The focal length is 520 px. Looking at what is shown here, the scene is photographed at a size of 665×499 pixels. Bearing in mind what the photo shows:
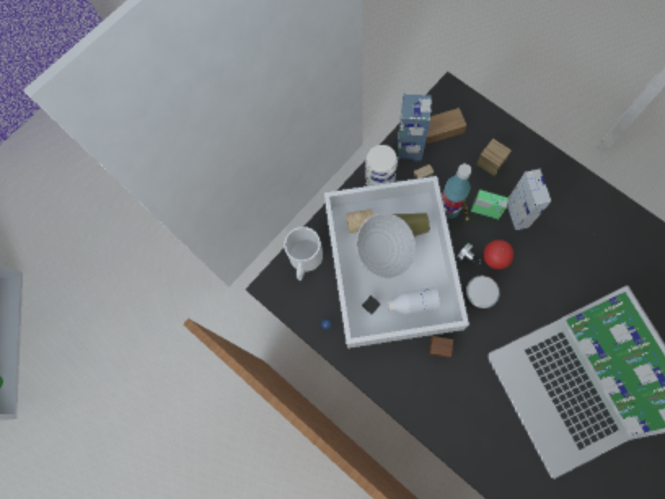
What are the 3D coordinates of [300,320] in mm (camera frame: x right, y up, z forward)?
(-81, -183, 1352)

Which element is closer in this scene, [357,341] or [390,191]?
[357,341]

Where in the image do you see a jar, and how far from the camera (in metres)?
(380, 165), 1.323 metres

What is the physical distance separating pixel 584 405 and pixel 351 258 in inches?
26.97

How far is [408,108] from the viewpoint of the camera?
1286 mm

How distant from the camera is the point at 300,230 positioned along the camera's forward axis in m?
1.34

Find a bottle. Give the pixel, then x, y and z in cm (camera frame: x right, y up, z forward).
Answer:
(457,191), at (30.5, 14.1, 126.6)

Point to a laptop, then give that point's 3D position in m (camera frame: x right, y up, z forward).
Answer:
[595,382], at (0.650, -0.327, 1.247)

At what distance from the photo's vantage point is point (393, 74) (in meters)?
2.54

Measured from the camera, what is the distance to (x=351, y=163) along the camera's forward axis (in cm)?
240.9

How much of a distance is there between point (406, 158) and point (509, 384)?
66.3cm

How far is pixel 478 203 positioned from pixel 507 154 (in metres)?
0.17

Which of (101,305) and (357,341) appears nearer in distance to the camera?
(357,341)

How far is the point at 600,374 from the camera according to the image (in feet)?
4.06

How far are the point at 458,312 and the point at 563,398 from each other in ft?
1.07

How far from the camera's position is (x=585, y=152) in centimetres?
235.9

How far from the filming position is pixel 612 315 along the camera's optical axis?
1183 millimetres

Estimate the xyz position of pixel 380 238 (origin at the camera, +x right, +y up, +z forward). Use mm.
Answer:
(124, 27, 1334)

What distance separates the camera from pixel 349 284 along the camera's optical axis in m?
1.37
